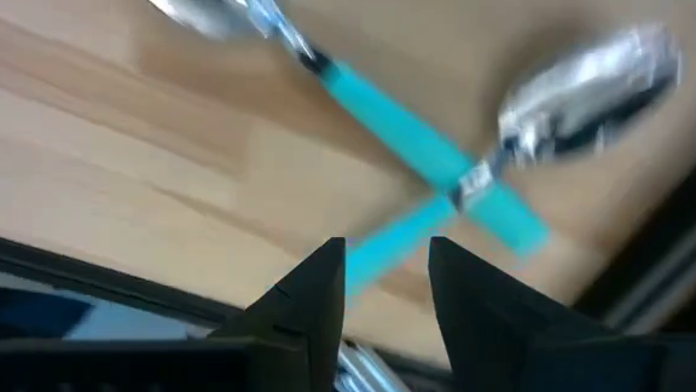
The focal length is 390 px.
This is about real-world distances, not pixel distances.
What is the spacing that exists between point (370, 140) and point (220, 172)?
63 mm

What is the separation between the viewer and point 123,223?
0.589 ft

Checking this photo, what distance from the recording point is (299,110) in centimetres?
15.1

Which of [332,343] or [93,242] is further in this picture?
[93,242]

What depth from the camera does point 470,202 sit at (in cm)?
16.3

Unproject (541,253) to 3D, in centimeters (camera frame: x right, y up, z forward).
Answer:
(8.9, -2.6, 17.9)

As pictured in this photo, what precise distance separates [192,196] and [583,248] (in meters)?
0.18

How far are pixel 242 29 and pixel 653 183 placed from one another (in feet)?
0.57

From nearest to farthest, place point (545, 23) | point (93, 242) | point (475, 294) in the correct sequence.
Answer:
point (475, 294) → point (545, 23) → point (93, 242)

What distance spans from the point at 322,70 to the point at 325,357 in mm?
99

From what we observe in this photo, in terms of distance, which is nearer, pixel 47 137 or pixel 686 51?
pixel 686 51

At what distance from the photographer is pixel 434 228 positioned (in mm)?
172

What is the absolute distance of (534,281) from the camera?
0.19 metres

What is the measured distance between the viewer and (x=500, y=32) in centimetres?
13.5

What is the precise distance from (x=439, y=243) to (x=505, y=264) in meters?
0.10

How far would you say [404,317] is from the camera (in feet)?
0.66

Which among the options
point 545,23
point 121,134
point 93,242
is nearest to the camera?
point 545,23

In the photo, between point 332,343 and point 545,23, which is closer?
point 332,343

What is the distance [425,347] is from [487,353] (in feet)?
0.49

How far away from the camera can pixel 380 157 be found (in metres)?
0.16

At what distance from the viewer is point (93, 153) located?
6.42 inches

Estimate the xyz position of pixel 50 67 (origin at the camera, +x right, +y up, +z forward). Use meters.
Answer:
(-0.109, 0.047, 0.147)

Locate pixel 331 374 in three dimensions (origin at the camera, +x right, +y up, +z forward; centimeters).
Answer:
(-0.3, -3.7, 8.2)
